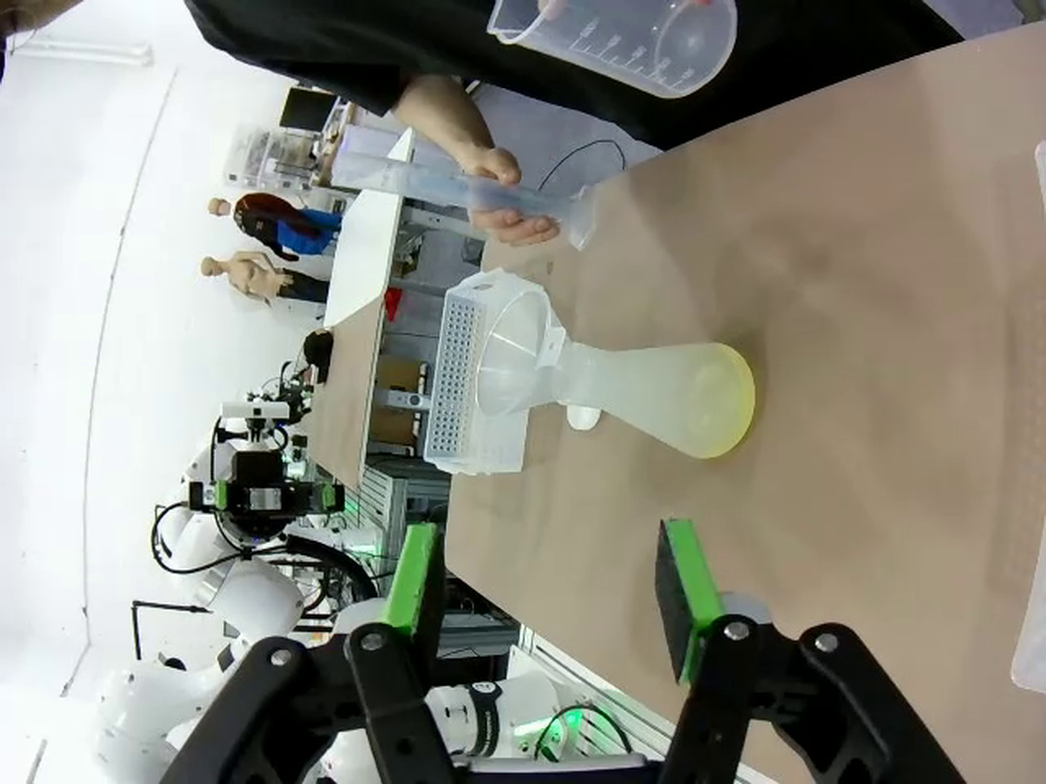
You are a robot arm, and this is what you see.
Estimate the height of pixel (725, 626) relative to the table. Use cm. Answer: 31.1 centimetres
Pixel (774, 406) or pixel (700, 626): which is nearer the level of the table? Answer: pixel (774, 406)
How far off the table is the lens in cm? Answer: 40.0 centimetres
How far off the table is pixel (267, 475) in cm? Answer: 35.0 centimetres
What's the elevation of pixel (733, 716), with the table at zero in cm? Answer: 32.7 centimetres
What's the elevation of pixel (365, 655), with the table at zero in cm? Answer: 37.3 centimetres
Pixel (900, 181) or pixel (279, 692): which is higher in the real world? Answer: pixel (279, 692)
